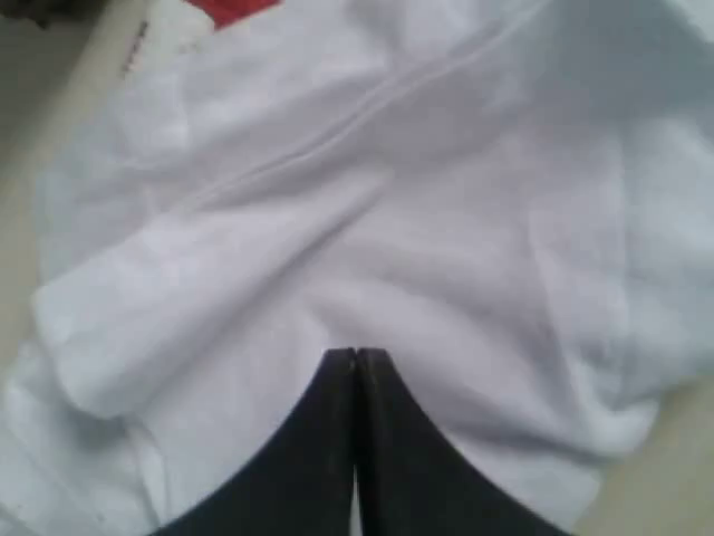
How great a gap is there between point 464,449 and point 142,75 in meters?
0.148

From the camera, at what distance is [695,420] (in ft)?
0.424

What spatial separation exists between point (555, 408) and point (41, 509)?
0.167 meters

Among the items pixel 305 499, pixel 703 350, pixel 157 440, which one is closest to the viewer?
pixel 305 499

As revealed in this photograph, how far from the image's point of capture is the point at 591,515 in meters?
0.137

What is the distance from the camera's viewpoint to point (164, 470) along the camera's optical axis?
0.539ft

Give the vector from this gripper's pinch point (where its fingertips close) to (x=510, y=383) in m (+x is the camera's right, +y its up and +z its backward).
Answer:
(0.038, -0.004, -0.022)

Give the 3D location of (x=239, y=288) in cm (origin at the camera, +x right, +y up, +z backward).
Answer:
(-3.3, -1.3, -15.9)

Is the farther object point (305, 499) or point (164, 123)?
point (164, 123)

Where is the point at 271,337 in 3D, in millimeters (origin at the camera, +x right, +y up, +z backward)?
(-25, -28, -163)

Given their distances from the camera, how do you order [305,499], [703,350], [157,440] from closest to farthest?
[305,499]
[703,350]
[157,440]

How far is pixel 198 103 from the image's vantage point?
168 millimetres

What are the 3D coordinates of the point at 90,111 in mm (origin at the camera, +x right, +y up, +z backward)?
(-89, 44, -187)

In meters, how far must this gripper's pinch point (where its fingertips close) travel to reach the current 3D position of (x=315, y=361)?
0.040

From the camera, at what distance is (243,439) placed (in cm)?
16.2

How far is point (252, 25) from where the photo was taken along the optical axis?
166mm

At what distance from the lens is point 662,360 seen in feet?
0.425

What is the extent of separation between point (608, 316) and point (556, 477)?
4.3cm

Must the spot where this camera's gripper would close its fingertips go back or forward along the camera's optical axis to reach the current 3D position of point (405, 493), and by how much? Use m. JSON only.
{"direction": "back", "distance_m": 0.053}

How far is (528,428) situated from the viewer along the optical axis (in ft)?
0.456

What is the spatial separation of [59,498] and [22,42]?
0.510 feet

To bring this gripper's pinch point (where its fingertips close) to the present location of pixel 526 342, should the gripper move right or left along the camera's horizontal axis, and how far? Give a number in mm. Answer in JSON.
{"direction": "right", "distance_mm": 43}

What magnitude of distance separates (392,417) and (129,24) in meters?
0.156

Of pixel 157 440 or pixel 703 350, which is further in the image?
pixel 157 440

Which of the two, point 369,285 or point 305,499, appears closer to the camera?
point 305,499

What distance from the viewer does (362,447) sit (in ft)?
0.328

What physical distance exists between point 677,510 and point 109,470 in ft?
0.530
